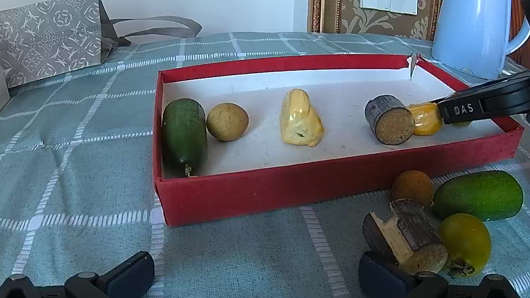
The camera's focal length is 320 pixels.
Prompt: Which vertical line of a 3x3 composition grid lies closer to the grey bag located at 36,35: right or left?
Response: left

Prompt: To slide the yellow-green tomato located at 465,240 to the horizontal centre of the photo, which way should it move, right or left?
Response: left

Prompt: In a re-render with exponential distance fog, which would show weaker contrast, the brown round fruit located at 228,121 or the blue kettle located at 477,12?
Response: the blue kettle

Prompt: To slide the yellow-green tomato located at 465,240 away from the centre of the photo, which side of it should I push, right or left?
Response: left

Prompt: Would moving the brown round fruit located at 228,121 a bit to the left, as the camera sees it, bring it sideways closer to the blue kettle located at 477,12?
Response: no

